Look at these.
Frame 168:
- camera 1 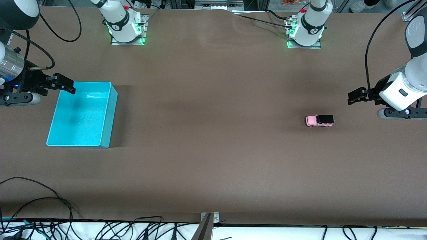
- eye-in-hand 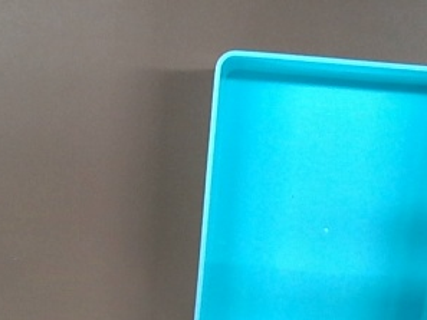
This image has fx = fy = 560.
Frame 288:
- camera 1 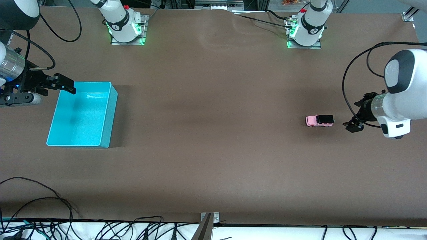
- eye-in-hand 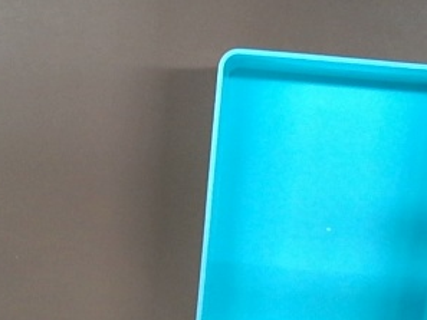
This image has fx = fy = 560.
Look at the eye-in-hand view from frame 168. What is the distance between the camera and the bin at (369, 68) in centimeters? 44.1 centimeters
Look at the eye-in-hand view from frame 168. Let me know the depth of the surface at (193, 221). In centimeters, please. 54.3 centimeters
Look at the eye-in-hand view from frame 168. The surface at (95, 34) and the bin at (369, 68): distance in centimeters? 24.6 centimeters
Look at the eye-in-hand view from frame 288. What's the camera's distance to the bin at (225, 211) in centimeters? 54.1 centimeters
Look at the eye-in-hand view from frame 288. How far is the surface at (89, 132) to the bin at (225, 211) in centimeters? 15.0 centimeters
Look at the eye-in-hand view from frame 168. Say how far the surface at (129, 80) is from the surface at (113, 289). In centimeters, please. 20.8 centimeters
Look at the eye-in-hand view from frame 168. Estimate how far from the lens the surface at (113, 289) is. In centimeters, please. 55.3 centimeters
